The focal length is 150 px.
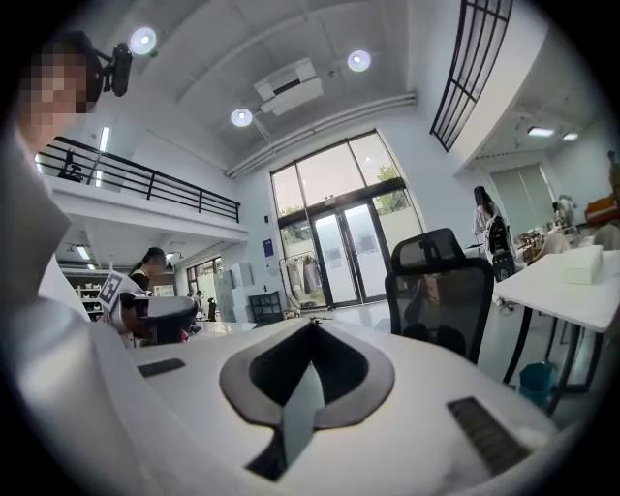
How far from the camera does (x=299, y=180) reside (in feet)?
13.682

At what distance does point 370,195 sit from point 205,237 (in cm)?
430.9

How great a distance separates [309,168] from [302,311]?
4106mm

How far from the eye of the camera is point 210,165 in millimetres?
3785

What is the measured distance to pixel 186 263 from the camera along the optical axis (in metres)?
5.775

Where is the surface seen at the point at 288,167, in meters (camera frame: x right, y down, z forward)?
(-0.753, -2.501, 4.389)

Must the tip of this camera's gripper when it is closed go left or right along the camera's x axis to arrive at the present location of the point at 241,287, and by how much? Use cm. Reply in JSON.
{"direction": "left", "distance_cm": 189.9}

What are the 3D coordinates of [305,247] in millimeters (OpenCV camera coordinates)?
(-159, 81, 3938)

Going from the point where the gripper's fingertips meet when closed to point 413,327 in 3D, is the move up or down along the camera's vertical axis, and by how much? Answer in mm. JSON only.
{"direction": "down", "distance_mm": 352}

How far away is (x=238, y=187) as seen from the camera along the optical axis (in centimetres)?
472.4

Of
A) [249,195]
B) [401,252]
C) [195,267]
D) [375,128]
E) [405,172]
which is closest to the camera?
[401,252]

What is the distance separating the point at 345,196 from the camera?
3.594 meters

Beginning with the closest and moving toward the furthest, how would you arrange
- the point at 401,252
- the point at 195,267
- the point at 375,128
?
the point at 401,252, the point at 375,128, the point at 195,267

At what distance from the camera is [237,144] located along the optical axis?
4346mm

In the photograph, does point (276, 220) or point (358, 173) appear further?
point (276, 220)

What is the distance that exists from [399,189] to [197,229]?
192.68 inches

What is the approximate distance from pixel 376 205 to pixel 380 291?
6.778 ft

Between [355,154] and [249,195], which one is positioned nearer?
[355,154]

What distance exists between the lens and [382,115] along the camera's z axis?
313.1cm

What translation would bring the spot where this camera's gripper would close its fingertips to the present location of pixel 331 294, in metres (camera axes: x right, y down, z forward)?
(0.519, 1.201, 3.477)

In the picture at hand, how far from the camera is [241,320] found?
351.6cm

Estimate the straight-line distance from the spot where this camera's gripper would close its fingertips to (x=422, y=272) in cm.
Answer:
73.0

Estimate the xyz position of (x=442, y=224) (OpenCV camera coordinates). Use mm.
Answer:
(2787, -432, 2507)

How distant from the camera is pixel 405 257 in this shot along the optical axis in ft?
2.177

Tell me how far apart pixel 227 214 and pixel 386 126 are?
5.244 m

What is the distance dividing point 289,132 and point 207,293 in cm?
658.8

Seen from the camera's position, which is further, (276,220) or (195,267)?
(195,267)
